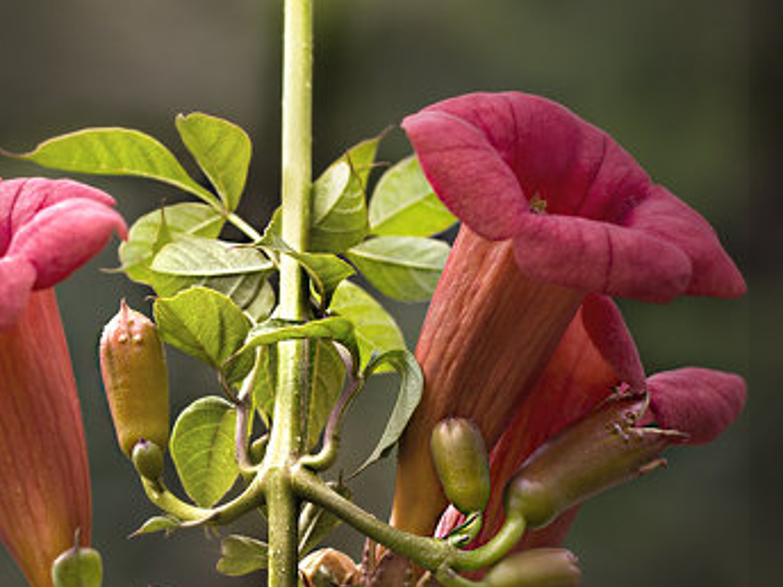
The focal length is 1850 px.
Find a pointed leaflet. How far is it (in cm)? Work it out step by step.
Location: (114, 155)
Endpoints: (21, 153), (201, 185)
Size in the image = √((201 − 21)² + (185 − 153)²) = 183 px
True size ≈ 2.6 cm
Depth = focal length × true size ÷ size in the image = 1850 × 2.6 ÷ 183 = 26.3 cm
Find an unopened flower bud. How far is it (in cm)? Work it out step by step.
Location: (588, 460)
Endpoints: (504, 508), (674, 431)
Size in the image = √((674 − 504)² + (508 − 431)²) = 187 px
True size ≈ 2.3 cm
Depth = focal length × true size ÷ size in the image = 1850 × 2.3 ÷ 187 = 22.8 cm
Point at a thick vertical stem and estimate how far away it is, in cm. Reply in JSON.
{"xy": [292, 176], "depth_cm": 25.1}
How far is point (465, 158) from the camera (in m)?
0.221
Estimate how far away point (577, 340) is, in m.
0.246
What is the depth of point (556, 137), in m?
0.239
